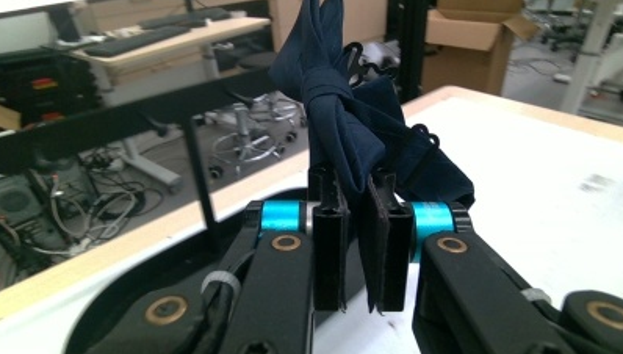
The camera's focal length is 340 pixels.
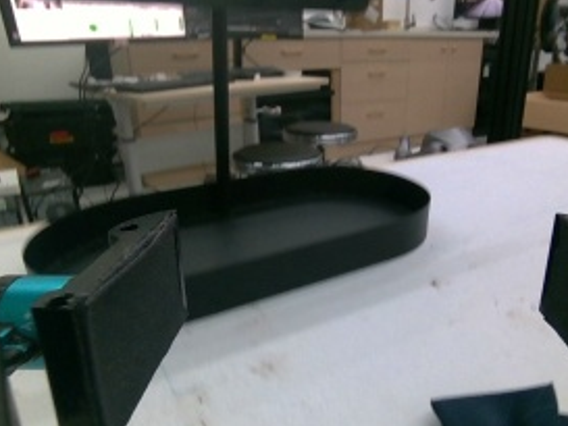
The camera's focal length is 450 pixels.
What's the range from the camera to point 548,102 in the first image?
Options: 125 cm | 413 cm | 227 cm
227 cm

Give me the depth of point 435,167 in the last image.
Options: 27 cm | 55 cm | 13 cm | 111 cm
55 cm

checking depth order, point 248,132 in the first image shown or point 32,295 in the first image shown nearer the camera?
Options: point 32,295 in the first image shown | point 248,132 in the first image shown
point 32,295 in the first image shown

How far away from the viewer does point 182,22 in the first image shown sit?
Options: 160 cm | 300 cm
160 cm

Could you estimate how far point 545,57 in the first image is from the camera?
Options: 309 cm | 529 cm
309 cm

